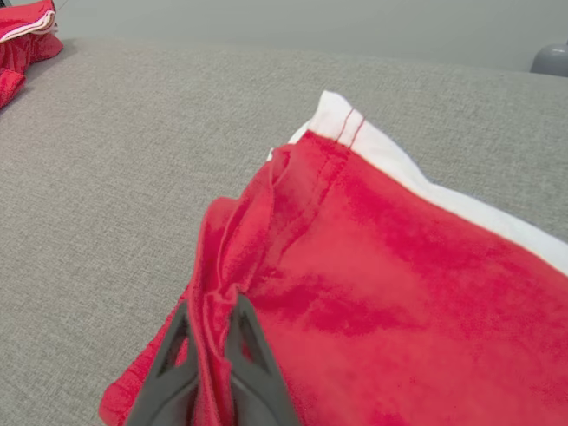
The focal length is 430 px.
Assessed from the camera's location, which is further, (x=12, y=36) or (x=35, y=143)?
(x=12, y=36)

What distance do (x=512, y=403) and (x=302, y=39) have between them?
0.61 m

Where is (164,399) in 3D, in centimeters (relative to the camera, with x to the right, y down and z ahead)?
(-2.0, 3.1, 6.7)

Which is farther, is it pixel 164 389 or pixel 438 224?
pixel 438 224

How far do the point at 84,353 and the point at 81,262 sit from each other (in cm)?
5.7

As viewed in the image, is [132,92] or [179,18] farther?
[179,18]

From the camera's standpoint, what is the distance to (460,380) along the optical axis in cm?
14.2

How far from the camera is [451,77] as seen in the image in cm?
31.9

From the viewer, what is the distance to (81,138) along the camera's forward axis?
303 mm

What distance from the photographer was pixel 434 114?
282 mm

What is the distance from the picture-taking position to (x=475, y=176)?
23.8 centimetres

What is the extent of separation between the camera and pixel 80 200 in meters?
0.25

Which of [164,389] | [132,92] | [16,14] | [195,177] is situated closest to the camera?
[164,389]

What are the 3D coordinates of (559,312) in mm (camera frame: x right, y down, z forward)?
(90, 33, 154)

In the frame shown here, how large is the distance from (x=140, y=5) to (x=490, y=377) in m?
0.79

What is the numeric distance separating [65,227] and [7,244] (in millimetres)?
39

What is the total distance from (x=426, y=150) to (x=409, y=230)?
0.10m

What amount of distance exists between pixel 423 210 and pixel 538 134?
133 millimetres

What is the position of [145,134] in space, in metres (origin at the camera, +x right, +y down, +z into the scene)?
(-0.096, -0.055, 0.296)

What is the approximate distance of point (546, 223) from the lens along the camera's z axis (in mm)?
214

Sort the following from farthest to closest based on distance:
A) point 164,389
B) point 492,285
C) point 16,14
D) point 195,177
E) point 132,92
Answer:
point 16,14 → point 132,92 → point 195,177 → point 492,285 → point 164,389

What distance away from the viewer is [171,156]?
0.901 ft

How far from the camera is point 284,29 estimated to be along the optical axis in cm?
66.7
